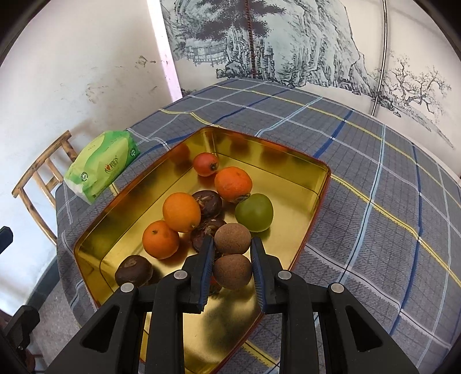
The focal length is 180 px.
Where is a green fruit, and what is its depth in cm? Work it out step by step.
Location: (253, 212)
Opposite edges: (246, 199), (266, 229)
Size in the image = √((266 − 246)² + (229 − 199)²) = 36 px
Real size ≈ 3.4 cm
Distance = focal length × real size ÷ size in the image = 180 × 3.4 ÷ 36 = 17.0 cm
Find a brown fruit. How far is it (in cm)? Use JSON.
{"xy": [232, 270], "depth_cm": 9.9}
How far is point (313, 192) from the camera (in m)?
0.20
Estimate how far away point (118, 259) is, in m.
0.17
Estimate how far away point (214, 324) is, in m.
0.12
